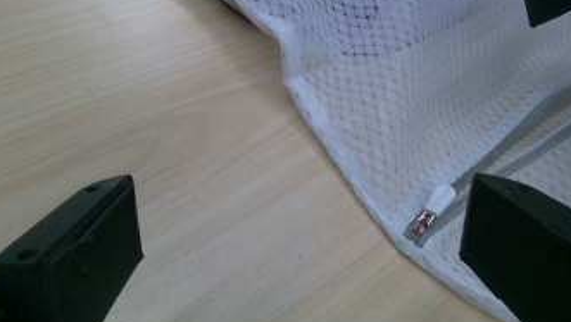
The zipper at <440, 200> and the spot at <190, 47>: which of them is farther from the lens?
the spot at <190, 47>

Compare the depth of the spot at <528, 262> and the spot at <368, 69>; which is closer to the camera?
the spot at <528, 262>

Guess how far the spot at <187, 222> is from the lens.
175 mm

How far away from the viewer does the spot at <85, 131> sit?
190 mm

